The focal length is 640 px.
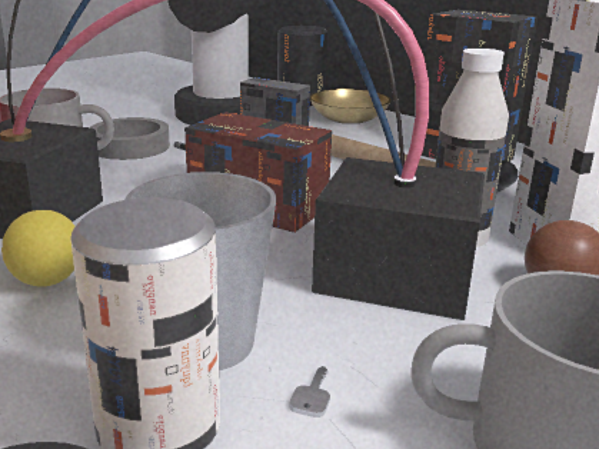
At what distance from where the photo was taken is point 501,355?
1.021 ft

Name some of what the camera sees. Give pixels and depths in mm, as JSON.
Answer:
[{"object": "ball", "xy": [568, 249], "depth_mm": 453}, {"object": "mug", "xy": [571, 409], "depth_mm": 286}]

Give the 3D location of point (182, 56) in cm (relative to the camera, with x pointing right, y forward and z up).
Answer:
(-33.8, 182.6, 48.3)

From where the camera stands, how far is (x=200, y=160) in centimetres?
59.2

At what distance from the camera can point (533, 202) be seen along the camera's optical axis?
0.545 meters

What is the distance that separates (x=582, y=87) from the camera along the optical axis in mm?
477

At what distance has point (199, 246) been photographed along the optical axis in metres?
0.281

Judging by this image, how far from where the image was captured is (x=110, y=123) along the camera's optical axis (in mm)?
702

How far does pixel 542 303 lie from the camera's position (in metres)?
0.359

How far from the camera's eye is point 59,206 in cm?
55.1
